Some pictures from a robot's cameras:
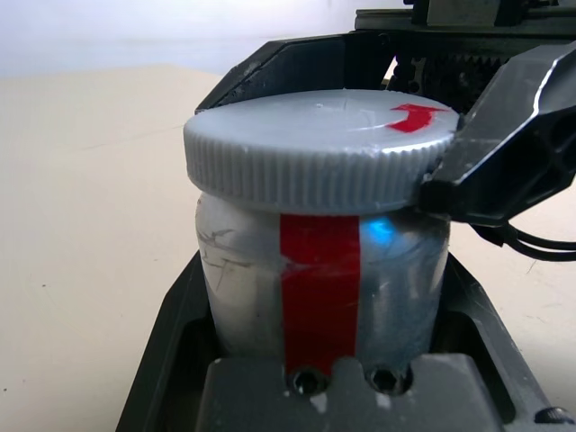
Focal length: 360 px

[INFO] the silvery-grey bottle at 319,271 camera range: 6.5 centimeters
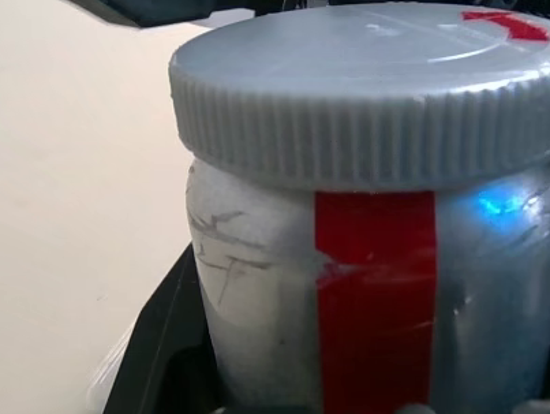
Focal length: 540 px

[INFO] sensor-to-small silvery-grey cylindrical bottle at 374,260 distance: 6.2 centimeters
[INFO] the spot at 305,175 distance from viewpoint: 6.1 centimeters
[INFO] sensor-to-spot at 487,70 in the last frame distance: 5.9 centimeters
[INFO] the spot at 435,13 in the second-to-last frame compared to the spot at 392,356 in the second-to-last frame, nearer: the spot at 392,356 in the second-to-last frame
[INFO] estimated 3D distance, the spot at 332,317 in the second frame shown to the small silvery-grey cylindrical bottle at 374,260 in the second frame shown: 0.9 centimeters
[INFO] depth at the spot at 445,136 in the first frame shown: 6.5 centimeters
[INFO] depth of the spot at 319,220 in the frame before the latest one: 6.4 centimeters
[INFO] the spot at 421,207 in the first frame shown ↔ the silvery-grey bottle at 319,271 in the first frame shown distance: 2.2 centimeters
